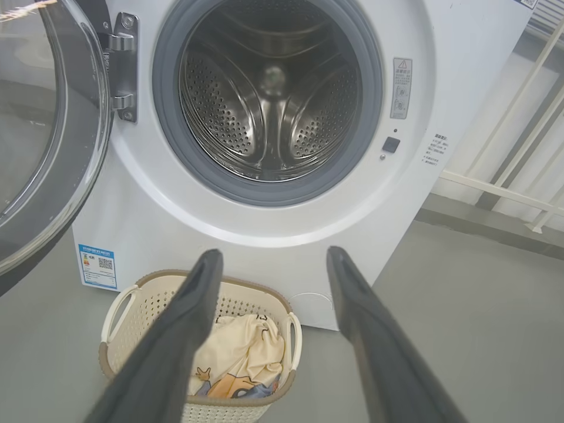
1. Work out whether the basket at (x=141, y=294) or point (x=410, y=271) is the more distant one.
point (x=410, y=271)
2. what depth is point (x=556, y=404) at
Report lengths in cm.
65.9
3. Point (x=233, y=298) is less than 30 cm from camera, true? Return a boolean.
false
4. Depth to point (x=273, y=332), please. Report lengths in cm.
49.1
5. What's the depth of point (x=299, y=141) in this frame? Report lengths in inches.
18.2
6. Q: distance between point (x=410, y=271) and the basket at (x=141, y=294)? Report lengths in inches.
31.8
